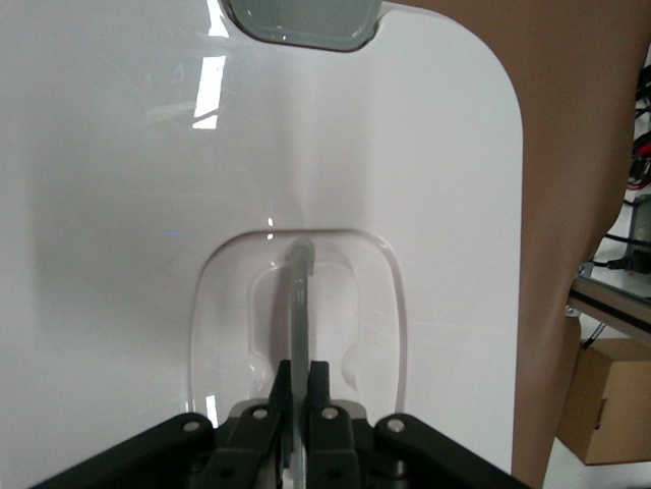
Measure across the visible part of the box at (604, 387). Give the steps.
True size ≈ 18.8 cm
Edge pixels: (604, 339), (604, 464)
Size in pixels = 464 − 339 = 125 px
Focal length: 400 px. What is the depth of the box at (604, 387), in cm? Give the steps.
Distance from the camera = focal length × true size / size in pixels = 400 × 18.8 / 125 = 60.2 cm
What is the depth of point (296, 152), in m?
0.168
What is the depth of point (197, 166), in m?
0.160
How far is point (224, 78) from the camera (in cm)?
15.6
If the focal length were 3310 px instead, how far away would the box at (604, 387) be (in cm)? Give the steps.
Distance from the camera = focal length × true size / size in pixels = 3310 × 18.8 / 125 = 497.8 cm
